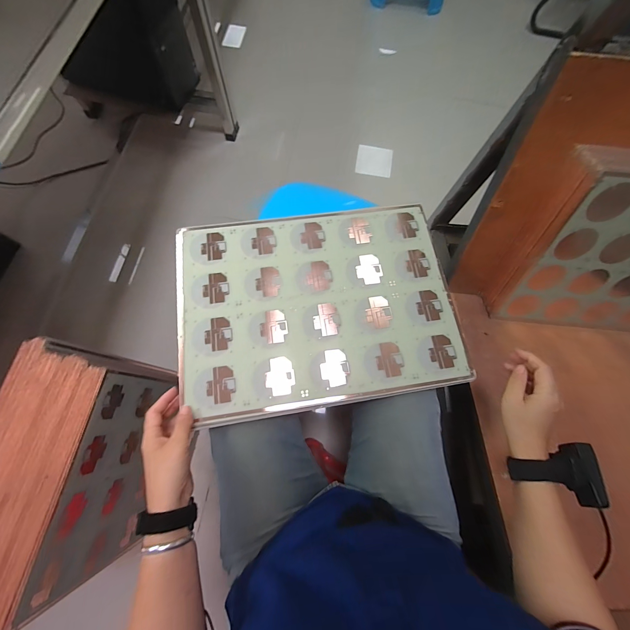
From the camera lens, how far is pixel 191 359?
445 millimetres

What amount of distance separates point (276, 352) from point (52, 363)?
13.61 inches

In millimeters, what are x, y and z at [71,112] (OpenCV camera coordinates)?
(-886, -736, 1053)

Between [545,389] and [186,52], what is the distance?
131.0cm

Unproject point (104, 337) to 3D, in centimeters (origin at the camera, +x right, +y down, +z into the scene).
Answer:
(-67.4, 7.0, 92.6)

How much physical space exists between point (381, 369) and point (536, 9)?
6.407 ft

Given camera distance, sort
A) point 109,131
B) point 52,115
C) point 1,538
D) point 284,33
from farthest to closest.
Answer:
point 284,33, point 109,131, point 52,115, point 1,538

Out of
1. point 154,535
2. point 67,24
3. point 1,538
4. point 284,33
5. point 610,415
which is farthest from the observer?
point 284,33

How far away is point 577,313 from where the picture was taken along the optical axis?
0.65 m

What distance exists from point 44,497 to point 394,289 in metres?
0.59

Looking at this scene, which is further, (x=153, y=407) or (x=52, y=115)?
(x=52, y=115)

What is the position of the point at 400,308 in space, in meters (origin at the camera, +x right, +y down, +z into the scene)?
(0.143, -0.011, 0.486)

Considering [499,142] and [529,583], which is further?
[499,142]

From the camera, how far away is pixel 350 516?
1.240 ft

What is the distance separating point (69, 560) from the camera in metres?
0.43

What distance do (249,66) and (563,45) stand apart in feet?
5.78

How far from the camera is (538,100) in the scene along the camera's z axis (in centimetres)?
44.5

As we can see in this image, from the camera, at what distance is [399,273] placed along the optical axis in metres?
0.50

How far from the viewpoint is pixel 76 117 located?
3.516ft

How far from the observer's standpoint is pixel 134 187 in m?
0.99

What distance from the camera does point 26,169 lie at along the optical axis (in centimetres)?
95.1

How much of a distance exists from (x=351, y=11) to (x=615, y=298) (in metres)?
1.77

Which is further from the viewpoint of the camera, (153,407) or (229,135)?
(229,135)
